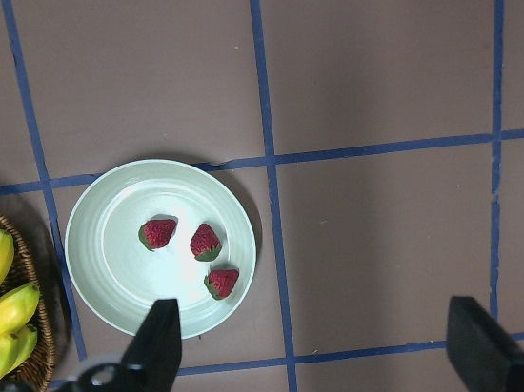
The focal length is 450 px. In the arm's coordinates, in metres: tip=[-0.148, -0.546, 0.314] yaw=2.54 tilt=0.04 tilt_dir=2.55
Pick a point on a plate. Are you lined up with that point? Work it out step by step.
Plate: at (119, 276)
Where the gripper would land: (287, 175)
Error right in the image ≈ -0.179 m
Error up in the image ≈ -0.103 m
Image right, in the arm's axes = (cos(yaw), sin(yaw)) = (cos(2.54), sin(2.54)) = (-0.824, 0.566)
Image up, in the arm's axes = (-sin(yaw), cos(yaw)) = (-0.566, -0.824)
Move = error right × image right + error up × image up = -0.179 × (-0.824, 0.566) + (-0.103) × (-0.566, -0.824) = (0.206, -0.016) m
Goal = tip + move = (-0.148, -0.546) + (0.206, -0.016) = (0.058, -0.562) m
Distance to move = √(0.206² + (-0.016)²) = 0.207 m
Lined up (within 0.02 m)? 0.207 ≥ 0.02, so no
